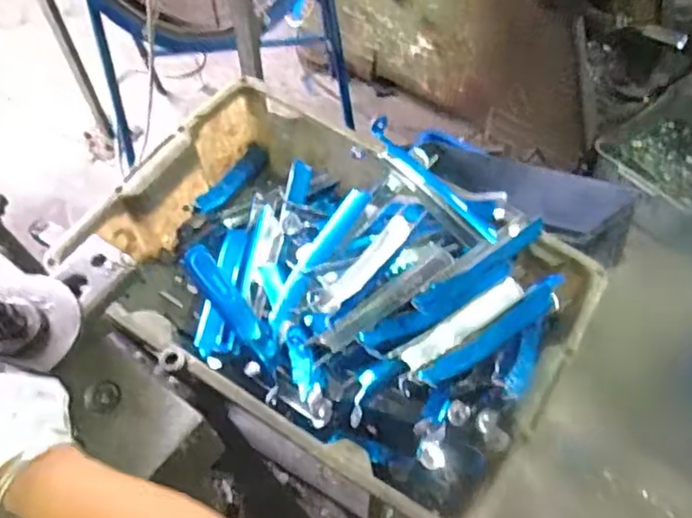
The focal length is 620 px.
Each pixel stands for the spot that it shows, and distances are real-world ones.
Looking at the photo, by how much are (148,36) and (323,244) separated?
645mm

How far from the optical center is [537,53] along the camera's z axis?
1.467m

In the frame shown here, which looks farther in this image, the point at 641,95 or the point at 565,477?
the point at 641,95

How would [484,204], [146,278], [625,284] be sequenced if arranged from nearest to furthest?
[484,204], [146,278], [625,284]

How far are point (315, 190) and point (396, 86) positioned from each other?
100.9 centimetres

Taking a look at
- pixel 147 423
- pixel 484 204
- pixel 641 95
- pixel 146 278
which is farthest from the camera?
pixel 641 95

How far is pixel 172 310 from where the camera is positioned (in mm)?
884

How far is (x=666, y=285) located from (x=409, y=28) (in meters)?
0.991

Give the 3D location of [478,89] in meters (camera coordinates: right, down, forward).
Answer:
(0.355, -0.453, 1.680)

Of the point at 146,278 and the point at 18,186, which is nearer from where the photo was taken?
the point at 146,278

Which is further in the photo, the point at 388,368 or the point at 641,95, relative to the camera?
the point at 641,95

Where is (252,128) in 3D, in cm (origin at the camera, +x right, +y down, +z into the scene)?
(-14.2, -20.0, 97.6)

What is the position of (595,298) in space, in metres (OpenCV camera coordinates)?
(0.312, 0.050, 0.766)

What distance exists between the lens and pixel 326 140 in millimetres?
928

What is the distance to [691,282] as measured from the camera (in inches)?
68.60

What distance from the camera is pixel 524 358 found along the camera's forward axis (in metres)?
0.713

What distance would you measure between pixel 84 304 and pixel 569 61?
1265 millimetres

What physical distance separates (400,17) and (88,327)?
139.5 cm

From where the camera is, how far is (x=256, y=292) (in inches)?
32.31

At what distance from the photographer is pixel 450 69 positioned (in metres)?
1.698

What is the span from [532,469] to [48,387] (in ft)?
3.411

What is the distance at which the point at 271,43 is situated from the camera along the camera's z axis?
1.953m

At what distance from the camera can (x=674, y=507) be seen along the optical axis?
1.193 m
